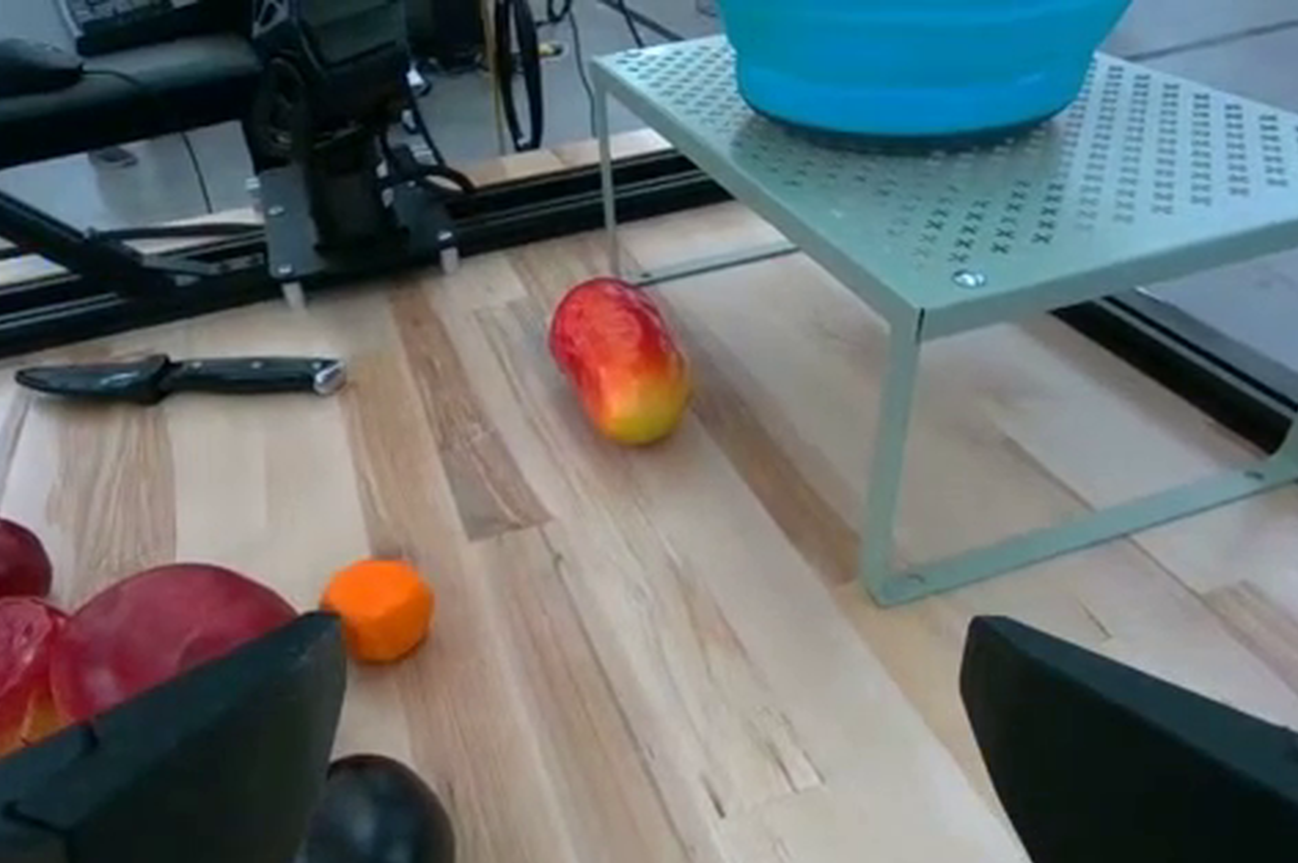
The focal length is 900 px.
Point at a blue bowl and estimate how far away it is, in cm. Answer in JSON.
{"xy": [856, 67], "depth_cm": 32.3}
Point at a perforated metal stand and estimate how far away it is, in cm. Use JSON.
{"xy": [1181, 180], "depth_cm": 31.8}
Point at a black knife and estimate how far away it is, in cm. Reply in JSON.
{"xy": [147, 380], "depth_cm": 50.8}
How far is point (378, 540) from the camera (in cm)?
40.9
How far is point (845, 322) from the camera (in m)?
0.52
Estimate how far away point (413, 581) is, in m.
0.35
